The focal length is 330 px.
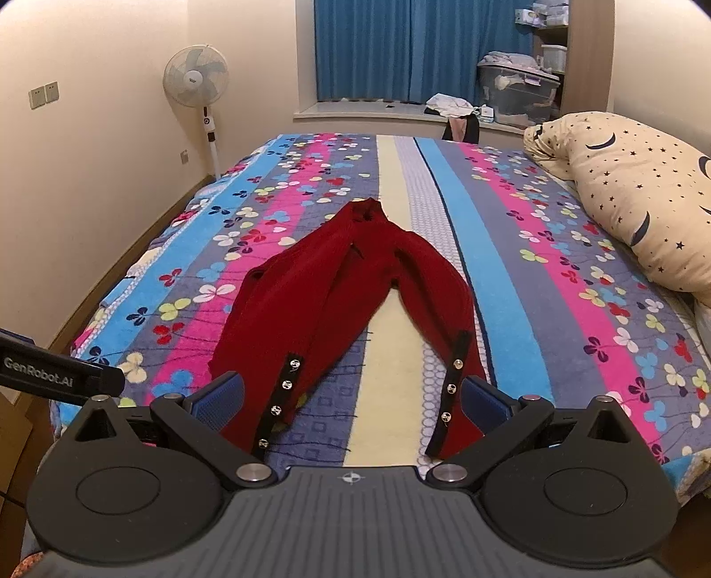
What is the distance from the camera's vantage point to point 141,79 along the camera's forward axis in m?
1.294

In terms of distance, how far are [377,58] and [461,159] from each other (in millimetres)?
1577

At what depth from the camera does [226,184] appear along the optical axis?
1.068 m

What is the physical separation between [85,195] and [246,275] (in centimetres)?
124.6

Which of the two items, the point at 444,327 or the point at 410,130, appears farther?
the point at 410,130

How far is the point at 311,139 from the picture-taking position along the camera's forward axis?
5.048ft

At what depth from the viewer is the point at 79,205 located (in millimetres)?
1109

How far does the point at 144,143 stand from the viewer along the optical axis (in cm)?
149.9

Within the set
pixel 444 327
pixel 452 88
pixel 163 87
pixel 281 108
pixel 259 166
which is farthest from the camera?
pixel 452 88

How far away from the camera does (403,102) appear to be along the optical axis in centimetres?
239.5

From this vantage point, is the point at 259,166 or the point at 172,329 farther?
the point at 259,166

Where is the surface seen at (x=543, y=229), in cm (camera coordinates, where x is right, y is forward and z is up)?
(58.5, 87.7, 21.2)

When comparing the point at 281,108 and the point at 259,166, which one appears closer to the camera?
the point at 259,166

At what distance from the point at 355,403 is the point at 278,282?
0.242 meters

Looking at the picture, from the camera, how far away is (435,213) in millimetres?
899

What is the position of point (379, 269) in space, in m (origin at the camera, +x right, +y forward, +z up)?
(0.055, 0.641, 0.057)

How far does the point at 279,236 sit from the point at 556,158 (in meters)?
1.372

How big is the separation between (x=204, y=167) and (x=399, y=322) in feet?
7.507

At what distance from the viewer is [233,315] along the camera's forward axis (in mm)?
560

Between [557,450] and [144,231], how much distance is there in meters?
2.074

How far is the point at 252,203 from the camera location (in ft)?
3.134

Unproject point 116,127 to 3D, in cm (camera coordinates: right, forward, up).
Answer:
(-121.7, 122.9, 88.7)

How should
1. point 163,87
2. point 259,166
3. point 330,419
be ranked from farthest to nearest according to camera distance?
point 163,87, point 259,166, point 330,419
